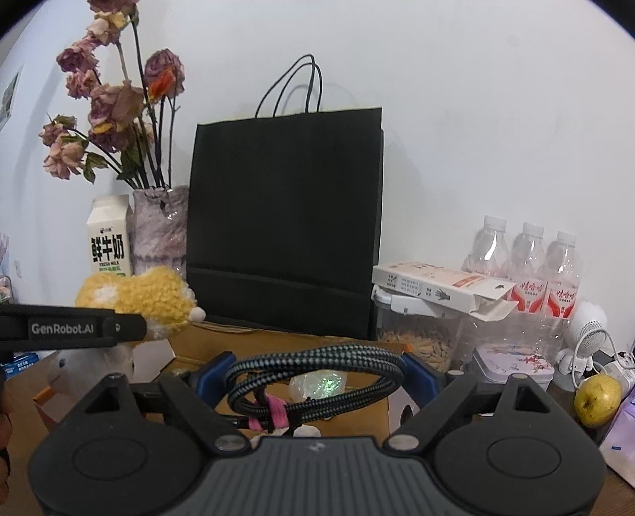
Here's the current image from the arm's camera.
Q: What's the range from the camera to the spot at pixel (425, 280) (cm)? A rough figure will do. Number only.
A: 30
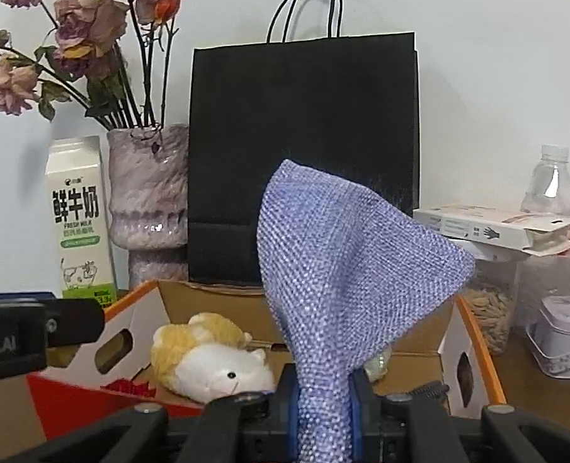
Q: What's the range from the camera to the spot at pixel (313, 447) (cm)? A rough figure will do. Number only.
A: 10
